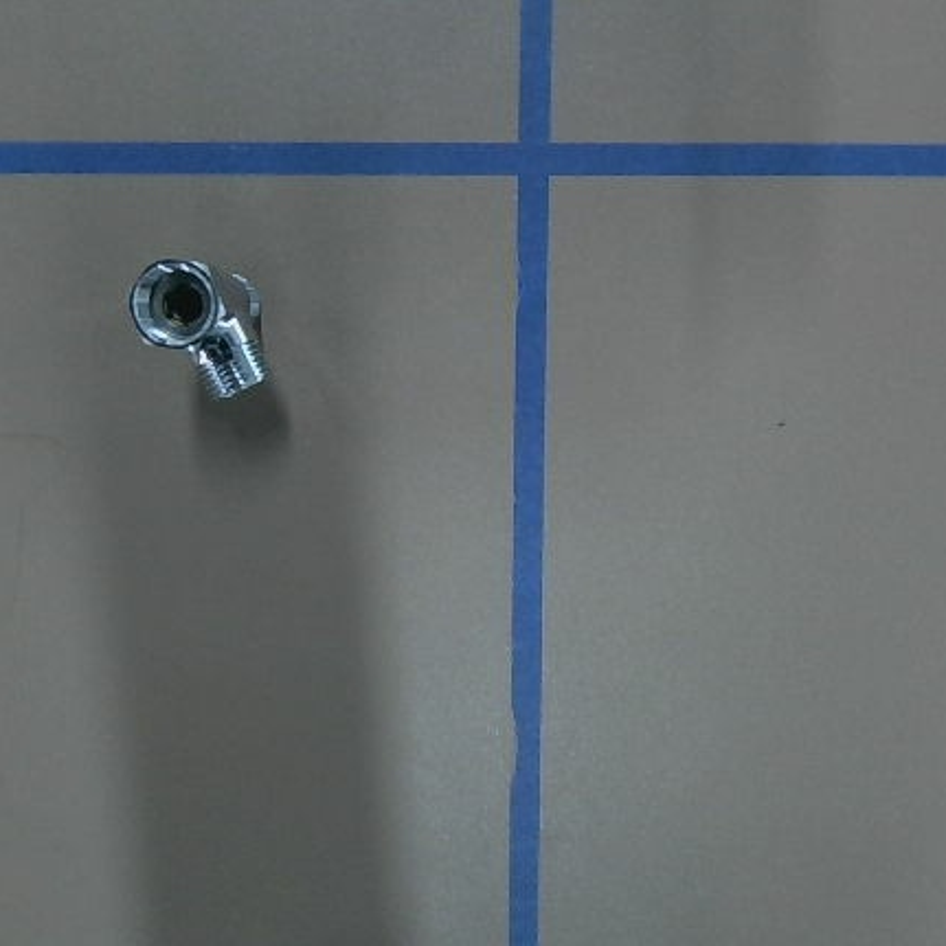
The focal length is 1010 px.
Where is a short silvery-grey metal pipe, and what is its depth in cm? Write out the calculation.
Location: (192, 308)
Edges: (148, 269), (264, 366)
Size in pixels = √((264 − 148)² + (366 − 269)²) = 151 px
Actual size ≈ 4.3 cm
Depth = focal length × actual size ÷ size in pixels = 1010 × 4.3 ÷ 151 = 28.8 cm
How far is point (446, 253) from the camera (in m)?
0.326
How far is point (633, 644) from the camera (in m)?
0.338
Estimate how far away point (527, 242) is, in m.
0.325
